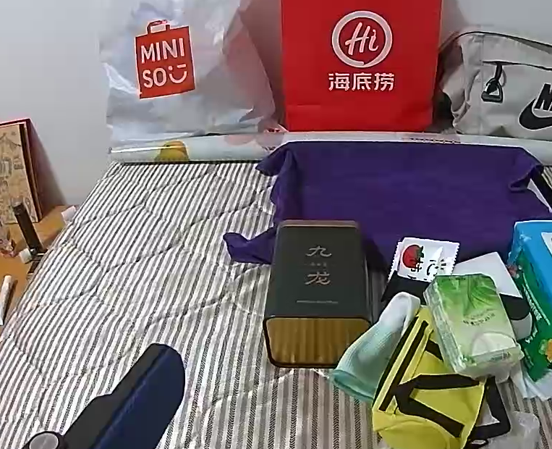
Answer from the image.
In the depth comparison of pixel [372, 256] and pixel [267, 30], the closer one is pixel [372, 256].
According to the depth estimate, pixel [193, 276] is 454 mm from the camera.
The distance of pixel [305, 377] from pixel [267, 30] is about 513 mm.
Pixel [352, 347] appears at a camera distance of 301 mm.
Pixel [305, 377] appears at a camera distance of 343 mm.
